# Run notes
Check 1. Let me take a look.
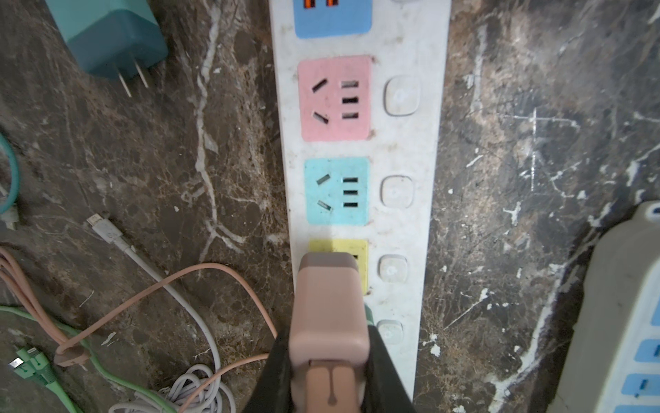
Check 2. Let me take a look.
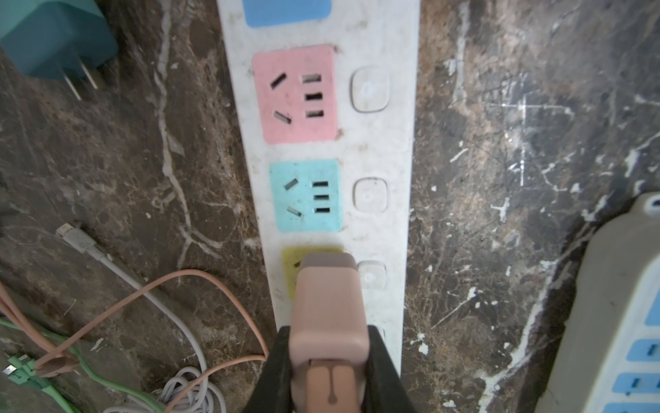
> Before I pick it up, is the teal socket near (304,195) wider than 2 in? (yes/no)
No
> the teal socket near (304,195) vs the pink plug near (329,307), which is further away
The teal socket
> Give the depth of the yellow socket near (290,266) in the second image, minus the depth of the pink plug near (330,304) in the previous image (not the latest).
1.9 in
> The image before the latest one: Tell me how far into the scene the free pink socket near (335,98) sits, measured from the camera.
4.3 in
